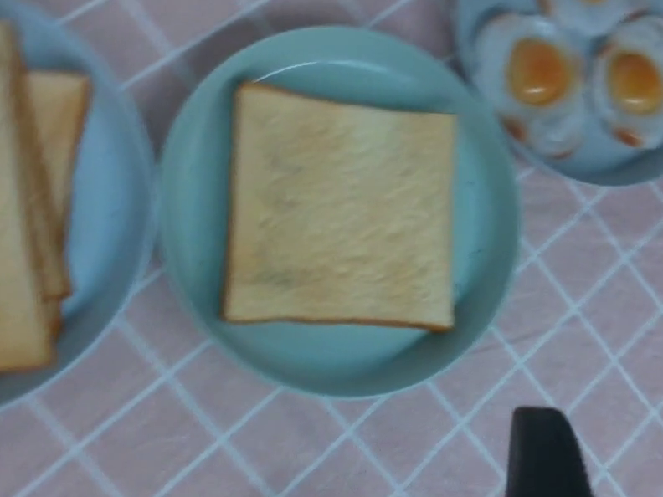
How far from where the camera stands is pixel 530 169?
430 millimetres

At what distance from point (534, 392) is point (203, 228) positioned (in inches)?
7.80

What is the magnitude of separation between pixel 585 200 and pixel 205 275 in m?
0.225

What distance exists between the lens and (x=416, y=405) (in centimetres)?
38.9

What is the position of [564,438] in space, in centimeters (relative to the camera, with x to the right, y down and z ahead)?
(3.1, 2.5, 9.7)

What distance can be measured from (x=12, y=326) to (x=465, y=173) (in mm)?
237

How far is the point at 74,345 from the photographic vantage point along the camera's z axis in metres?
0.334

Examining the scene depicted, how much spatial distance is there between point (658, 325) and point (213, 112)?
28.2cm

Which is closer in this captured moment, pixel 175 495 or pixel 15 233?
pixel 15 233

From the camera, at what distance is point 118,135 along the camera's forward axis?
35.8cm

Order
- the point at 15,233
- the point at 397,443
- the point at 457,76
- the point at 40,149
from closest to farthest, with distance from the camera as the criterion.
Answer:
the point at 15,233, the point at 40,149, the point at 397,443, the point at 457,76

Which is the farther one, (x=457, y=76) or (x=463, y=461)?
(x=457, y=76)

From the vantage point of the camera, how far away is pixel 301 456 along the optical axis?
36.9cm

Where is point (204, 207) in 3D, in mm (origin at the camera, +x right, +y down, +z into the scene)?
(-61, -19, 373)

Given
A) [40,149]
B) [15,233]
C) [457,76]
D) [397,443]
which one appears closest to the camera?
[15,233]

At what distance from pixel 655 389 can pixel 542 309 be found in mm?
88

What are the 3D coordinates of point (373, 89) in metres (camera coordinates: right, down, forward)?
(0.023, -0.085, 0.406)

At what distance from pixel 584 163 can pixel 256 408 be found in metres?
0.236

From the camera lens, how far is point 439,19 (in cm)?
43.0

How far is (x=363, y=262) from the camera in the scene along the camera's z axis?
37.4cm

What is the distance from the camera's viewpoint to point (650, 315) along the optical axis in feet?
1.432

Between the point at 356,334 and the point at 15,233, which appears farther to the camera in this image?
the point at 356,334

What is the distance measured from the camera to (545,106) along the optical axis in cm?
43.1
